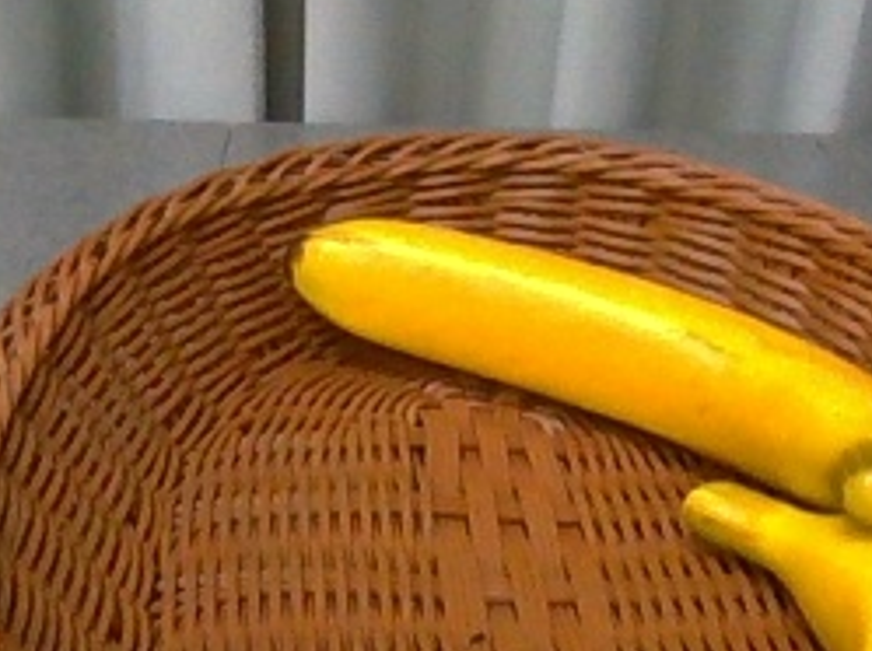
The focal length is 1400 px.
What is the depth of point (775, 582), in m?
0.344
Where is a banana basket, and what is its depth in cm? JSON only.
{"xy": [330, 649], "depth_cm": 32.4}
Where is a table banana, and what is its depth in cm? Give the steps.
Pixel: (642, 351)
Opposite edges: (594, 409), (644, 278)
Size in pixels = √((644 - 594)² + (409 - 278)²) = 140 px
Real size ≈ 3.9 cm
Depth = focal length · real size / size in pixels = 1400 · 3.9 / 140 = 39.0 cm
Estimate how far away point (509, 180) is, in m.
0.437
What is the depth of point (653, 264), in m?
0.428
